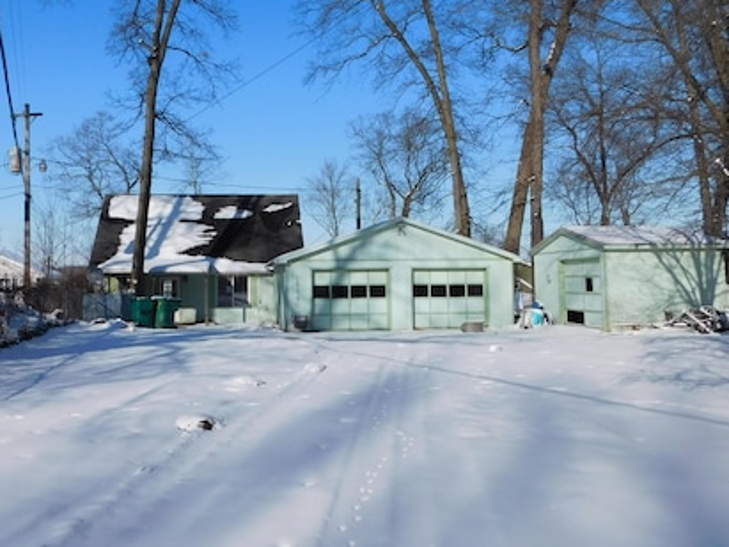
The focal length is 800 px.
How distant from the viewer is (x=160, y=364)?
12150 mm

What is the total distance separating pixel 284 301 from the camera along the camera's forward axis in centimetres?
2516

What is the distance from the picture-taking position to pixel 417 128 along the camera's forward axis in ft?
109

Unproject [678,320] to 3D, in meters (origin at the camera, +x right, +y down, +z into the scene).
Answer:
(8.76, 1.28, 23.29)

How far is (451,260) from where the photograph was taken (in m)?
25.0

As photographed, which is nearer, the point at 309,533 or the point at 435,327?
the point at 309,533

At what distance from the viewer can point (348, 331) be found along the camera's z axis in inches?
968

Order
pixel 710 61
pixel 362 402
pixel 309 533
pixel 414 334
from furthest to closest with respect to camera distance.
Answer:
pixel 414 334 → pixel 710 61 → pixel 362 402 → pixel 309 533

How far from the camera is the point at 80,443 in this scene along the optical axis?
21.6 feet

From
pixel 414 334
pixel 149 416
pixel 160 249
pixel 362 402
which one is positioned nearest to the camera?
pixel 149 416

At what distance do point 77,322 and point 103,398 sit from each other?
18.5 metres

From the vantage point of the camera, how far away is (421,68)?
95.6 feet

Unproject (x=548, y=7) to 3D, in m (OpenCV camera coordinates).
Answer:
(6.18, -8.91, 26.73)

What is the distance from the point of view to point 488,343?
709 inches

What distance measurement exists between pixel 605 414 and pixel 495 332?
1392cm

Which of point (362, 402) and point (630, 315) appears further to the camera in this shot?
point (630, 315)

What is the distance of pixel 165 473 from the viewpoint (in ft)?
19.2

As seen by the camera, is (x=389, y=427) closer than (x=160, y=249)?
Yes

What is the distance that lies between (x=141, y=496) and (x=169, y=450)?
131 centimetres

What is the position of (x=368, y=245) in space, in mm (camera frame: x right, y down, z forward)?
(94, -867, 24889)

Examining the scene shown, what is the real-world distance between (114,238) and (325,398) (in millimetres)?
24287

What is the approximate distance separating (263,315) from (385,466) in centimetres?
2364

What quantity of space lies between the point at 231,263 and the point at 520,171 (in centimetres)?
1096
